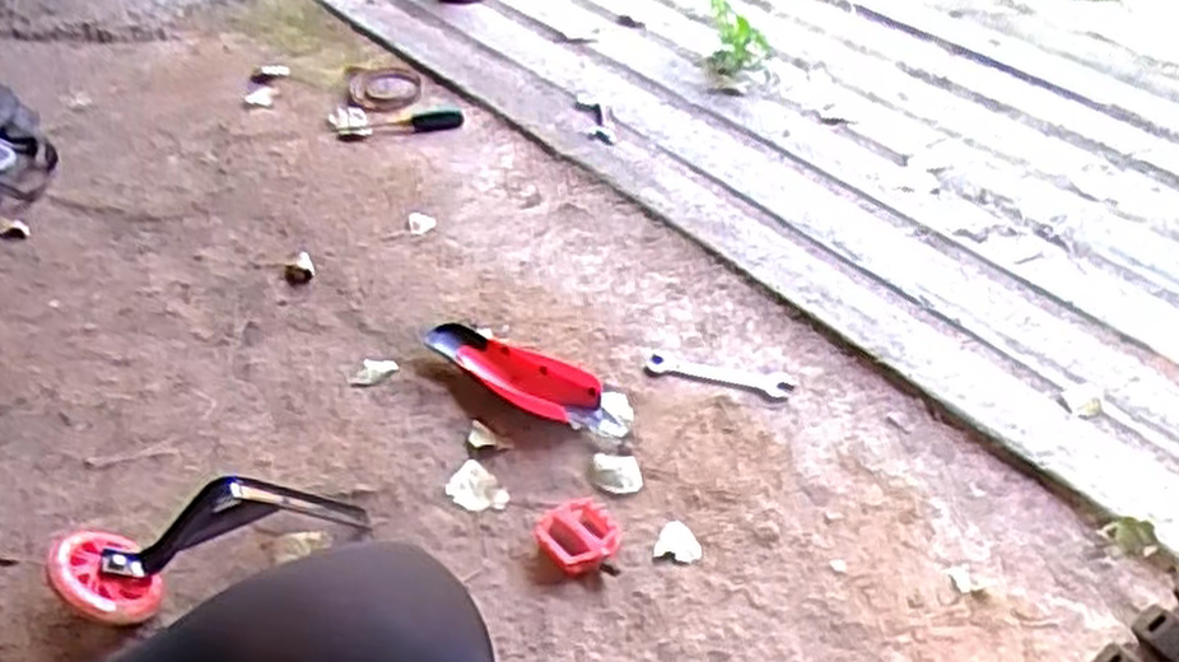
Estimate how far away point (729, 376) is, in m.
1.19
